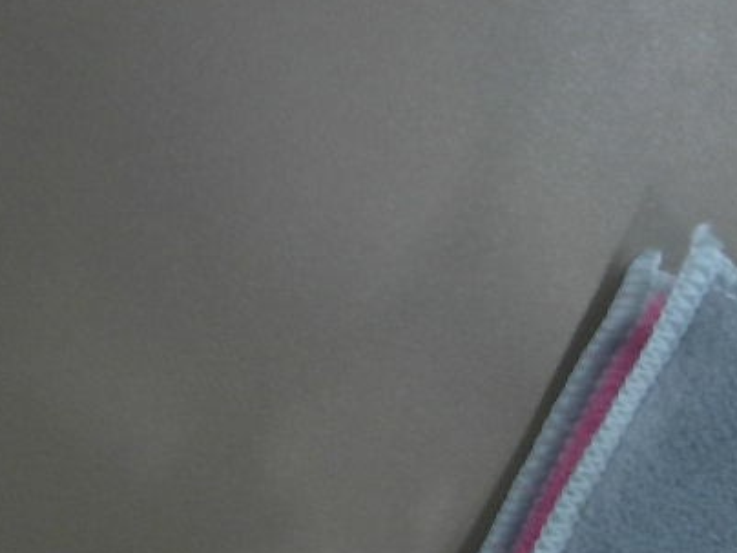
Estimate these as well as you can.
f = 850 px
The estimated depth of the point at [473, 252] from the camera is 0.167 m.
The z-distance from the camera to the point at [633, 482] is 0.169 m.
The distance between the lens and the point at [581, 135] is 0.173 m.
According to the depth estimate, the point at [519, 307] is 0.167 m from the camera.
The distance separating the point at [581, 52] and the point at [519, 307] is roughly 0.054 m.
